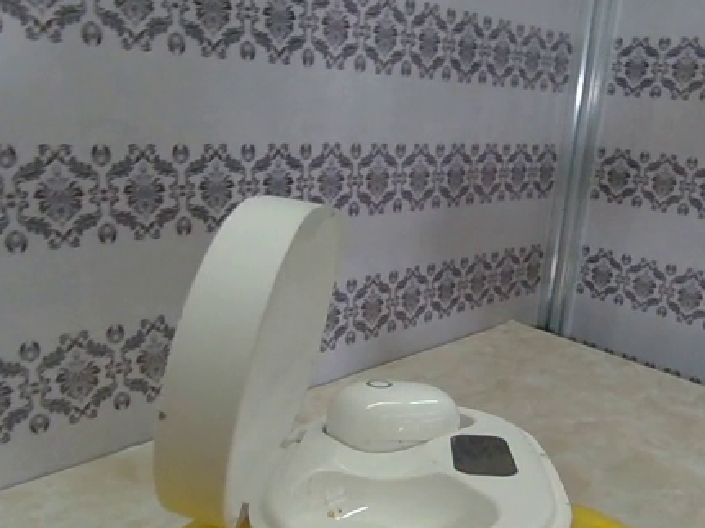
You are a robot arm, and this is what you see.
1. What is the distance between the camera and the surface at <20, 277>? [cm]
roughly 44.8 centimeters
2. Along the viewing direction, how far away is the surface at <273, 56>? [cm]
roughly 54.2 centimeters
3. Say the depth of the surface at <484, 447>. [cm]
roughly 8.9 centimeters
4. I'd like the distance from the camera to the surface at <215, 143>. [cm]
roughly 52.4 centimeters
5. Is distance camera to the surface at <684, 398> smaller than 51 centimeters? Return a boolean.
false
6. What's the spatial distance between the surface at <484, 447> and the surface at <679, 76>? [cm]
roughly 79.5 centimeters
